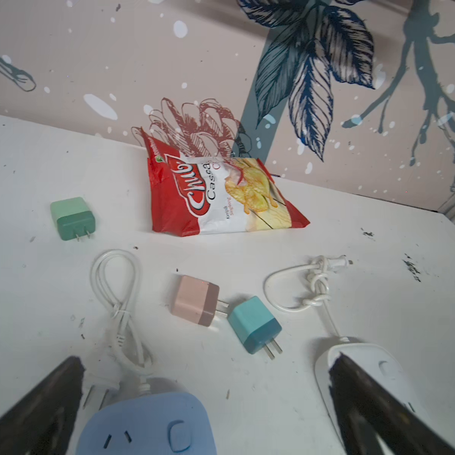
How far must I push the gripper forward so the fingertips line up with the green plug?
[A] 6 inches [B] 9 inches [C] 12 inches [D] 4 inches
B
The gripper must shift which way to line up with the green plug, left or right?
[A] right [B] left
B
